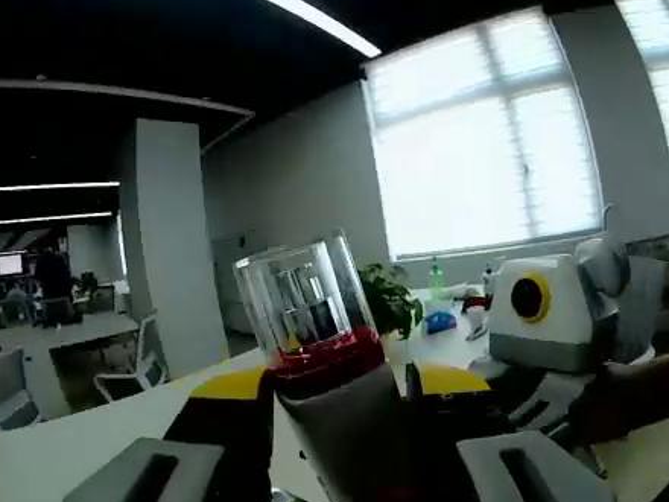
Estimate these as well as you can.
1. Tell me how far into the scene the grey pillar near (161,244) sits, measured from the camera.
approximately 2.80 m
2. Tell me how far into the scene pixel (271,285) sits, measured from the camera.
approximately 0.09 m
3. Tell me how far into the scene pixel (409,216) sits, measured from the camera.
approximately 2.64 m
